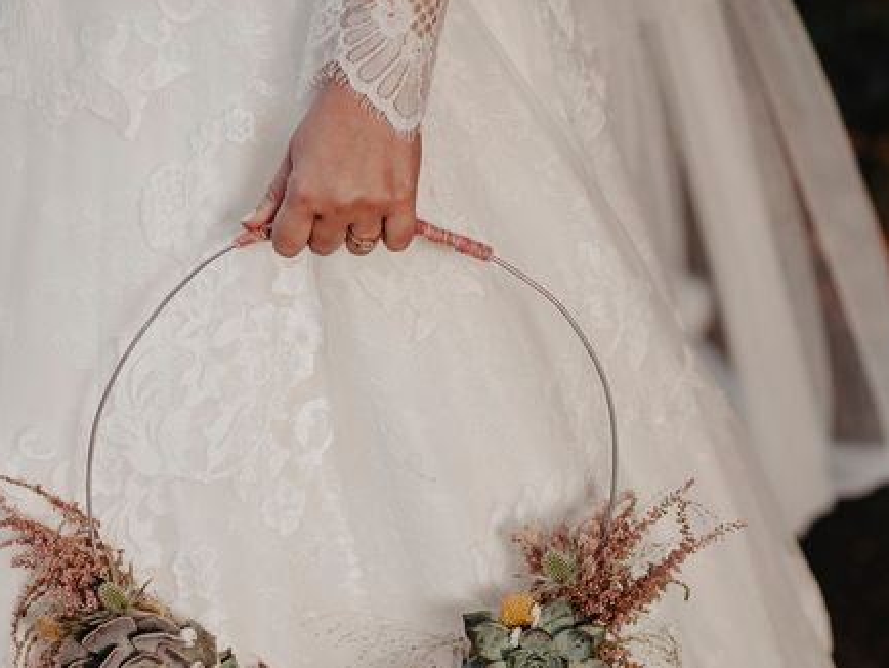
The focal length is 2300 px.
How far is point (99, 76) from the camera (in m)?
1.31
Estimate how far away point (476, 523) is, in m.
1.38
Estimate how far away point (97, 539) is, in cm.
131.7
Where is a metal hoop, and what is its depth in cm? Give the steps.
Position in the image: (425, 232)
Edge pixels: (109, 376), (584, 330)
Span in pixels = sqrt((584 - 109)^2 + (376 - 330)^2) = 477 px
Real span ≈ 27.5 cm
Distance = focal length * real span / span in pixels = 2300 * 27.5 / 477 = 132.6 cm
